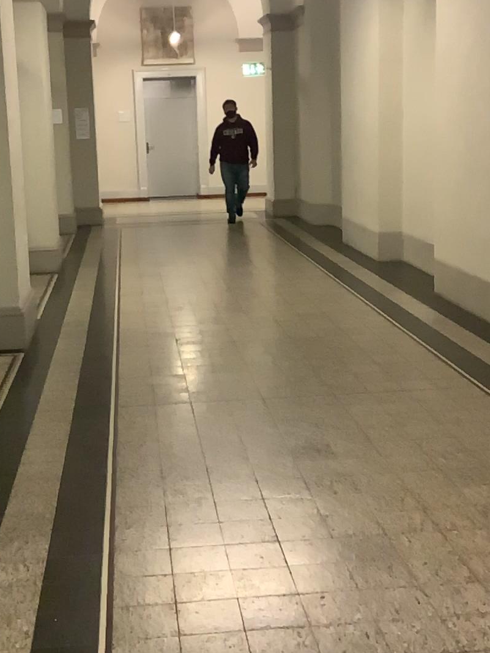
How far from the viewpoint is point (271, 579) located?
333 cm

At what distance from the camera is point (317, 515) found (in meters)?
3.85

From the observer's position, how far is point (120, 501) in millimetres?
3998

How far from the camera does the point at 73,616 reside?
122 inches

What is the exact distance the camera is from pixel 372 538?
3.63 metres

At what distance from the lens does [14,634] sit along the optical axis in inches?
118

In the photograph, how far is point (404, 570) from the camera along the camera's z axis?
133 inches
